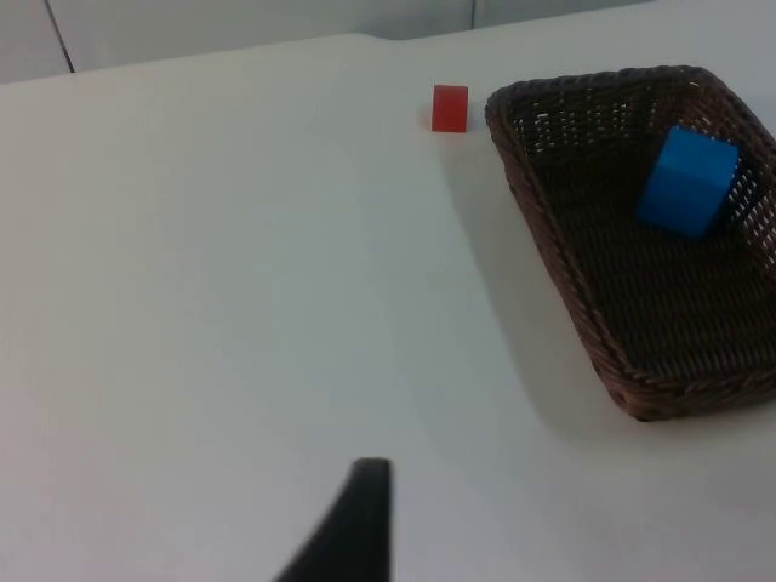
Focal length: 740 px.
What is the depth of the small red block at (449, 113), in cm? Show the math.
Actual span ≈ 3.8 cm
Endpoints: (449, 85), (449, 131)
Span in the image = 131 - 85 = 46 px
Depth = focal length × actual span / span in the image = 740 × 3.8 / 46 = 61.1 cm
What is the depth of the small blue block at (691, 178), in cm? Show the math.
Actual span ≈ 6.8 cm
Endpoints: (671, 229), (708, 137)
Span in the image = √((708 - 671)² + (229 - 137)²) = 99 px
Depth = focal length × actual span / span in the image = 740 × 6.8 / 99 = 50.8 cm
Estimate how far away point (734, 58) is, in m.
0.716
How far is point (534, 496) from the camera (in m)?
0.423
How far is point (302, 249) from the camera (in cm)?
55.0
